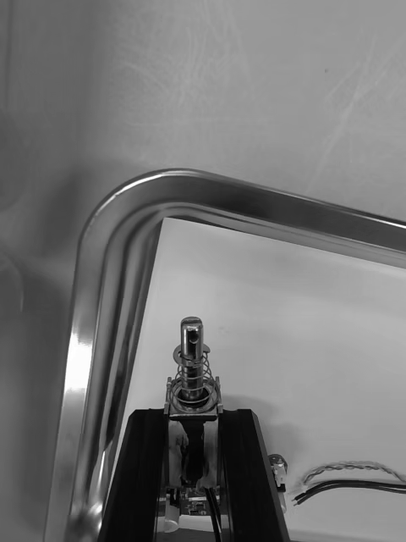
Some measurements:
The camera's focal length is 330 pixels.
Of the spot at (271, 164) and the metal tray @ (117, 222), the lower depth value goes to the metal tray @ (117, 222).
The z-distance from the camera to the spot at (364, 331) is 175mm.
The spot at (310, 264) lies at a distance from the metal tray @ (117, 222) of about 94mm.
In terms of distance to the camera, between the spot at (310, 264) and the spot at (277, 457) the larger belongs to the spot at (277, 457).
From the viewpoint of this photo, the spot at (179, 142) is 141mm away.
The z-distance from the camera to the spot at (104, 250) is 124mm.
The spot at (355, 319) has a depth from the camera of 172mm.
